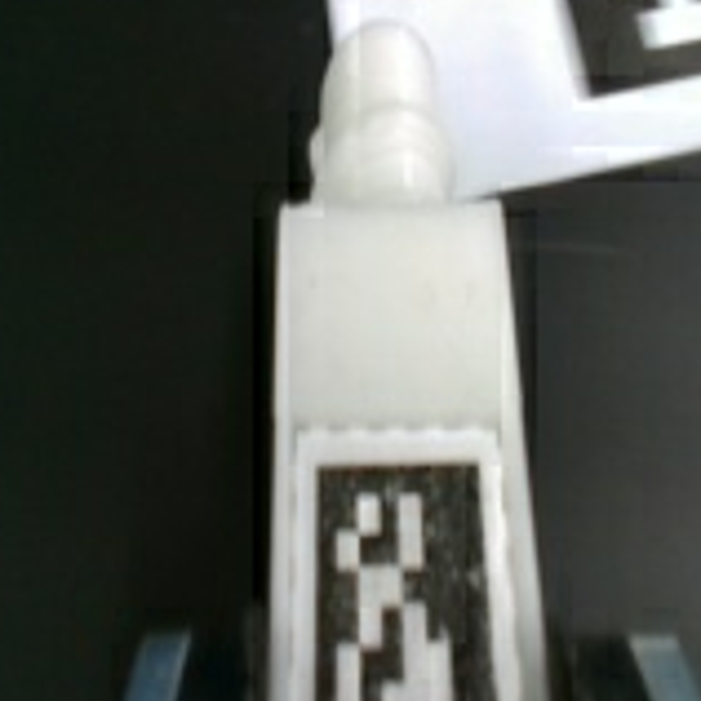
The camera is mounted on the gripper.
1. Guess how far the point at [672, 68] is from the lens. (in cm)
15.2
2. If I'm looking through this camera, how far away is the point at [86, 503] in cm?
12.2
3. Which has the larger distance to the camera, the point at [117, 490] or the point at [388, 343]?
point at [117, 490]
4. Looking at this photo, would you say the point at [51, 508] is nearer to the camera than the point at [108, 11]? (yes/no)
Yes
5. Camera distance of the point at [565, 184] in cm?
14.3
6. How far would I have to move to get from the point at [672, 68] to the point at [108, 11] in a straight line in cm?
12.4
